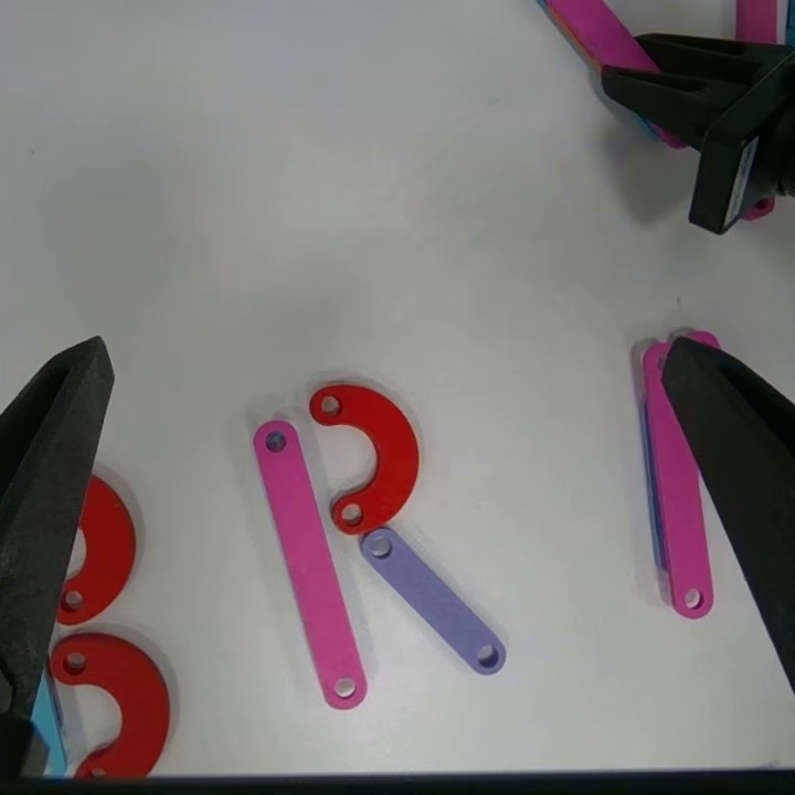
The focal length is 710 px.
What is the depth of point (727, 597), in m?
0.345
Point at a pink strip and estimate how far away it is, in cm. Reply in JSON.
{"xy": [278, 443], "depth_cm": 32.4}
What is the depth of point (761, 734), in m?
0.343
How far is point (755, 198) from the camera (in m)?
0.305
